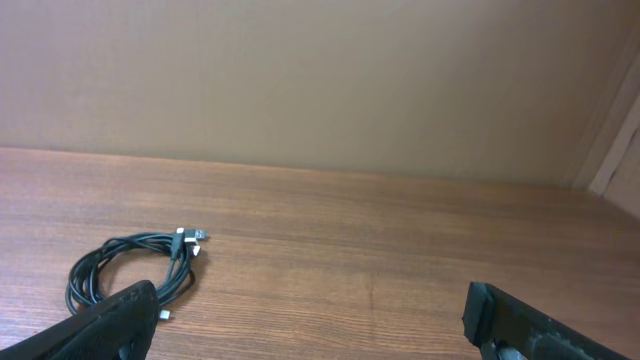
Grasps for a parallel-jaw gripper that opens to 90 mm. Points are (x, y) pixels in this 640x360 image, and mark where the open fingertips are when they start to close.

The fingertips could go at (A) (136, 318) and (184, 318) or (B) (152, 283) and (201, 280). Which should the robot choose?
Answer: B

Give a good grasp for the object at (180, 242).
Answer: [[160, 270], [200, 271]]

